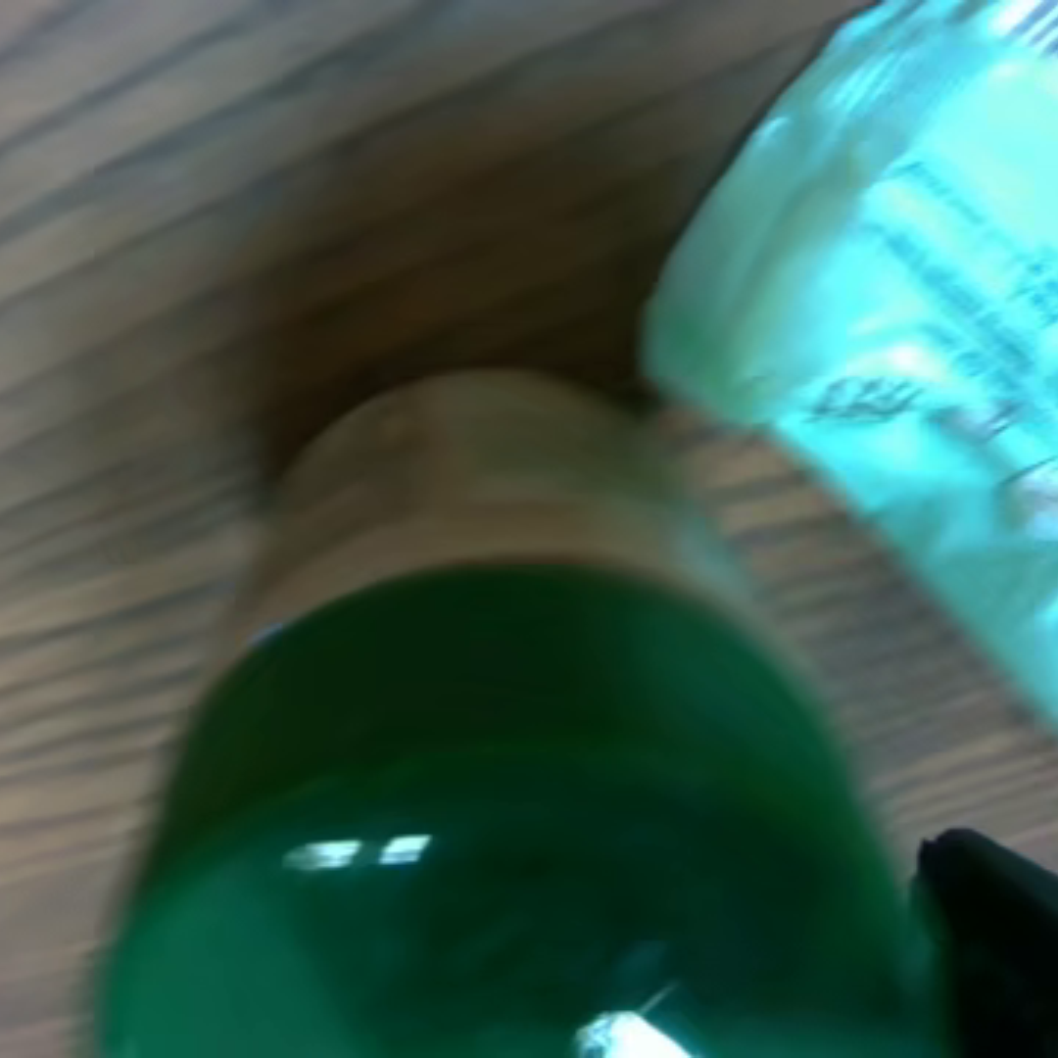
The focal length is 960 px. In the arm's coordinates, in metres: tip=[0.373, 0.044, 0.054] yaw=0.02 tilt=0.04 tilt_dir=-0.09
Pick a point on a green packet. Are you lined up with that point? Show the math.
Green packet: pixel (1035, 283)
Going straight down, the gripper lands at: (448, 584)
Error right in the image ≈ 0.063 m
Error up in the image ≈ 0.053 m
Image right, in the arm's axes = (cos(yaw), sin(yaw)) = (cos(0.02), sin(0.02)) = (1.000, 0.020)
Image up, in the arm's axes = (-sin(yaw), cos(yaw)) = (-0.020, 1.000)
Move = error right · image right + error up · image up = 0.063 · (1.000, 0.020) + 0.053 · (-0.020, 1.000) = (0.062, 0.054) m
Goal = tip + move = (0.373, 0.044) + (0.062, 0.054) = (0.435, 0.098) m
Distance to move = √(0.062² + 0.054²) = 0.082 m
Lined up (within 0.02 m)? 0.082 ≥ 0.02, so no
